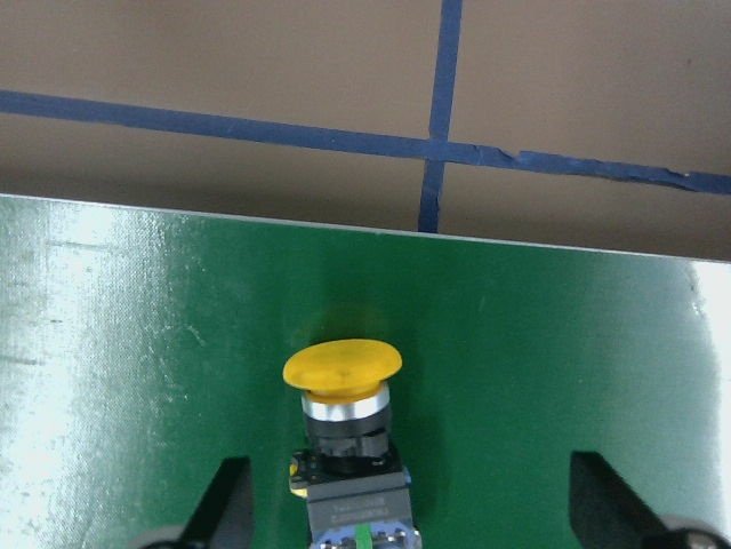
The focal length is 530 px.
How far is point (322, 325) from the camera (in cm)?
19.5
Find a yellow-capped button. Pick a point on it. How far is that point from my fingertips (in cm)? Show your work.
Where the fingertips would meet: pixel (406, 466), depth ≈ 16.0 cm
Yellow-capped button: pixel (344, 371), depth ≈ 17.3 cm
Forward = object depth - fingertip depth = 17.3 - 16.0 = 1.3 cm
Right of the fingertips ≈ -1.9 cm
Down from the fingertips ≈ -2.6 cm
Distance = √(forward² + right² + down²) = √(1.3² + (-1.9)² + (-2.6)²) = 3.5 cm
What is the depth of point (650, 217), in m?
0.273
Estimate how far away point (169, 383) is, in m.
0.192
